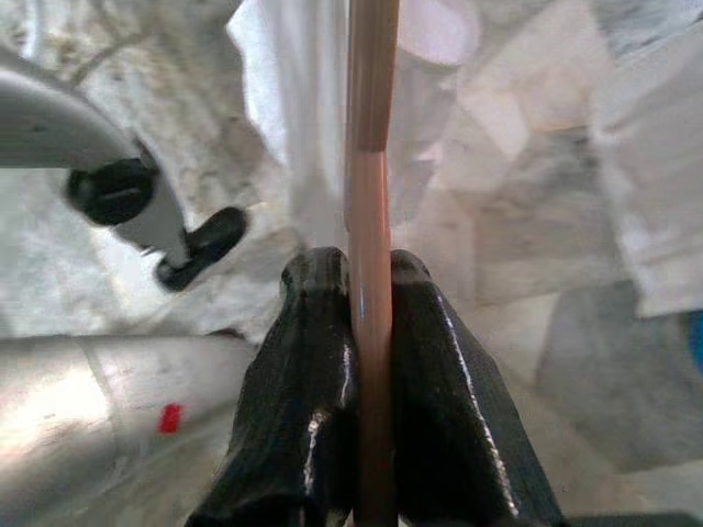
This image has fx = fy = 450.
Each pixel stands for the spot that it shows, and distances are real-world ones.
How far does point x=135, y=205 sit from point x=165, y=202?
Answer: 5.4 centimeters
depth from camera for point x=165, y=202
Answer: 50.7 centimeters
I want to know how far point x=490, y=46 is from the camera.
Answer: 89.4 centimeters
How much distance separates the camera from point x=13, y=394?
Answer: 20.0 centimeters
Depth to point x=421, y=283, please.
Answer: 7.4 centimeters
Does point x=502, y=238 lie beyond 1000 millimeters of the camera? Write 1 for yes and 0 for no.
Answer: 0
